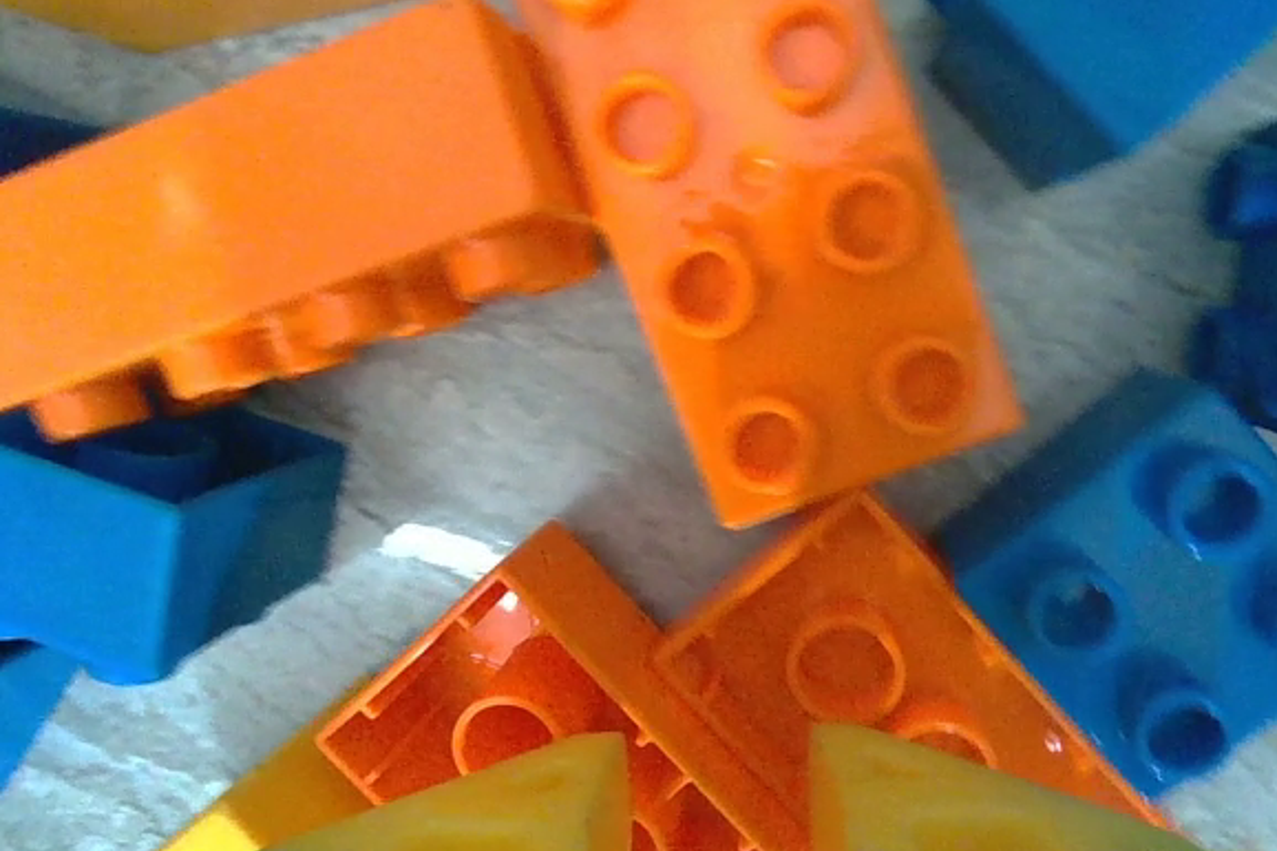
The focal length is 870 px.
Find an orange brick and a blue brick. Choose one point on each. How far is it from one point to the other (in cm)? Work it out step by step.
Orange brick: at (714, 43), depth ≈ 7.8 cm
Blue brick: at (1161, 573), depth ≈ 8.3 cm
Gap across the image ≈ 6.6 cm
Depth gap = 8.3 − 7.8 = 0.5 cm
Straight-line distance = √(gap across the image² + depth gap²) = √(6.6² + 0.5²) = 6.6 cm
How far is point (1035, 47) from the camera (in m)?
0.066
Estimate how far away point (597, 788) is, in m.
0.076
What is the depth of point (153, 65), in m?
0.105
